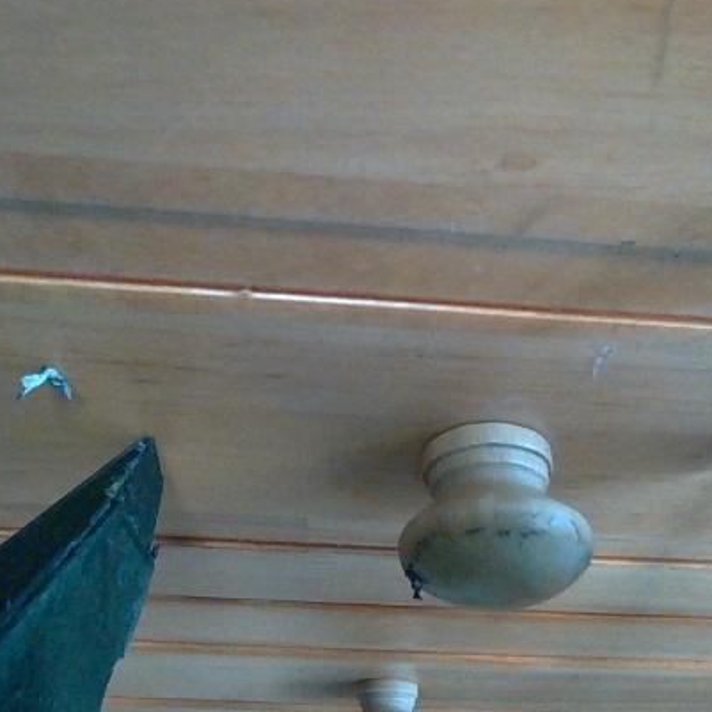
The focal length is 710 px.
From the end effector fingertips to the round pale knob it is 0.7 inches.
